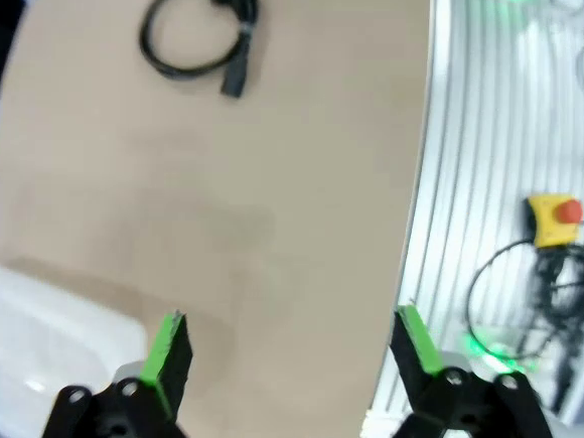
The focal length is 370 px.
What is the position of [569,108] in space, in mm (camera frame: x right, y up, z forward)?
(502, 204, 504)

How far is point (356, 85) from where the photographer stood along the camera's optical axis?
0.383 m

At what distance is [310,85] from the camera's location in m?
0.386

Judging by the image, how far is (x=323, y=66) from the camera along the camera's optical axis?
38.4 centimetres

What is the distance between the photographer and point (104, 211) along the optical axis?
1.326 feet

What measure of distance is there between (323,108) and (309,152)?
2.05 inches

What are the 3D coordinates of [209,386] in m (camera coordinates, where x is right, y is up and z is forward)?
(-0.101, -0.205, 0.409)

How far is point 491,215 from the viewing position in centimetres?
52.4

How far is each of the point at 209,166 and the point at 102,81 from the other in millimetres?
190

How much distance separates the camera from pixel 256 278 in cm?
39.8

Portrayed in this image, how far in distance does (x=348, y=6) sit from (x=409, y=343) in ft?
1.300

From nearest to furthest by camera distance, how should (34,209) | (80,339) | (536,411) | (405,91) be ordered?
(536,411), (80,339), (405,91), (34,209)

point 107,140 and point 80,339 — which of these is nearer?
point 80,339

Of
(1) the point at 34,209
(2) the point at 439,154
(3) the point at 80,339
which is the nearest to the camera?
(3) the point at 80,339

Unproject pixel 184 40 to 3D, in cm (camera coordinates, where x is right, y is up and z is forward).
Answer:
(-12.9, 21.5, 39.1)

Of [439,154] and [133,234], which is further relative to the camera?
[439,154]

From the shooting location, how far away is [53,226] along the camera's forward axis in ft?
1.343

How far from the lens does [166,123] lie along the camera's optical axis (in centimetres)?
39.5

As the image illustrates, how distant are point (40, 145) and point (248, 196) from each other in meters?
0.302

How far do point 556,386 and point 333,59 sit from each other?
26.53 inches

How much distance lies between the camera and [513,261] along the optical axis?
523mm

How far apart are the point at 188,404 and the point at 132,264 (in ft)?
0.630

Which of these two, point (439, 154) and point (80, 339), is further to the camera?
point (439, 154)
